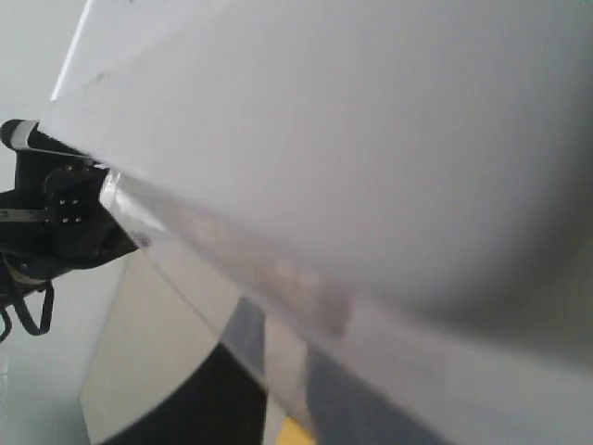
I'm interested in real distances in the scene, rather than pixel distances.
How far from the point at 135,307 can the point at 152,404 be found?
0.216 meters

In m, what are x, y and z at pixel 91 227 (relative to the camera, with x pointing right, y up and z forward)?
(-0.128, -0.015, 0.289)

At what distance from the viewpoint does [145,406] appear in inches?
23.61

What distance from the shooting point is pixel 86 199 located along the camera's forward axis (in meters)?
0.292

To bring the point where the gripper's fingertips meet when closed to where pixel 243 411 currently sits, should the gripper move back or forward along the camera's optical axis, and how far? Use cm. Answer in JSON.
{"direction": "back", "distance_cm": 5.3}

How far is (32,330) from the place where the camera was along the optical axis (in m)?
0.333

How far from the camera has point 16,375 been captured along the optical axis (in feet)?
2.711

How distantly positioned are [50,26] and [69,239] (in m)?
0.619

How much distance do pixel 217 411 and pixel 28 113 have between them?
2.744 feet

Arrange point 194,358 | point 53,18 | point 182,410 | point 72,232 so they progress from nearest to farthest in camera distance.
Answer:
point 182,410
point 72,232
point 194,358
point 53,18

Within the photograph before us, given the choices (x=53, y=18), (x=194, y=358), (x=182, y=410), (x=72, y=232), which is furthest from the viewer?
(x=53, y=18)

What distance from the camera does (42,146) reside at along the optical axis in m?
0.339

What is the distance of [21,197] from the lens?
290mm

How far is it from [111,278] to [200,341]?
431 millimetres

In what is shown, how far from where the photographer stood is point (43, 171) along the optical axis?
0.344 m

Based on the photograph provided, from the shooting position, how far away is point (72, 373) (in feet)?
2.852

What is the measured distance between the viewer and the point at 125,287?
84.9 cm

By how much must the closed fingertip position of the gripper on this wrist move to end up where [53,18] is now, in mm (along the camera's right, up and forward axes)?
(-395, 335, 633)

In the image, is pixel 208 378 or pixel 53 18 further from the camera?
pixel 53 18

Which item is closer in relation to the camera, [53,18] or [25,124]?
[25,124]

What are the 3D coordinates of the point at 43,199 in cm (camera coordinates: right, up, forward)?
(-16.1, 0.3, 29.5)

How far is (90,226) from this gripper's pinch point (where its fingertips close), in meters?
0.213

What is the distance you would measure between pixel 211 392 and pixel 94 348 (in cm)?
92.6

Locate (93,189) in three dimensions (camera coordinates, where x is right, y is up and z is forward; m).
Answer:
(-0.128, 0.009, 0.292)

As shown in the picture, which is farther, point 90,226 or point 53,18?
point 53,18

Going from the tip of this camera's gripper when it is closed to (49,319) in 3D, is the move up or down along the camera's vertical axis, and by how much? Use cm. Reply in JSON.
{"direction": "down", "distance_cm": 5.8}

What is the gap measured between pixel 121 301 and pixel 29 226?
1.957 feet
